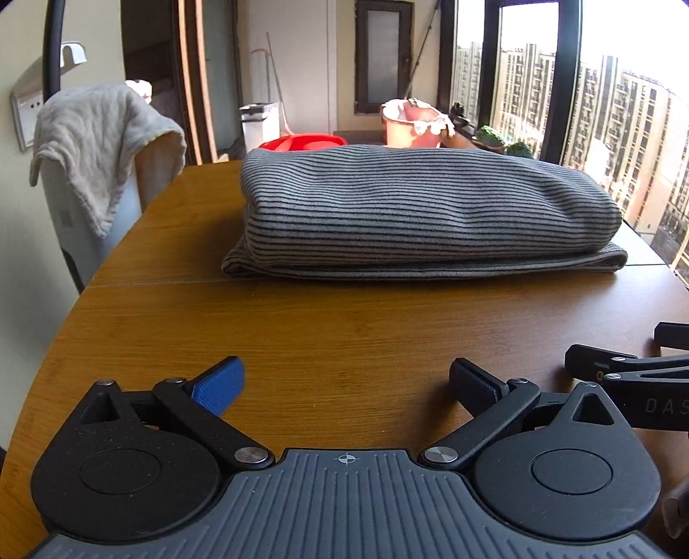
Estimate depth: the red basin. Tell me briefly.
The depth of the red basin is 1256 mm.
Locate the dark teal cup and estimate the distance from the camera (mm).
I can't find the dark teal cup in this picture.
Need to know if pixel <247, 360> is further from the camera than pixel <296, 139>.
No
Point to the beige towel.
<104, 141>
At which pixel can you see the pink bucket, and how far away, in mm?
<412, 124>, 1713 mm
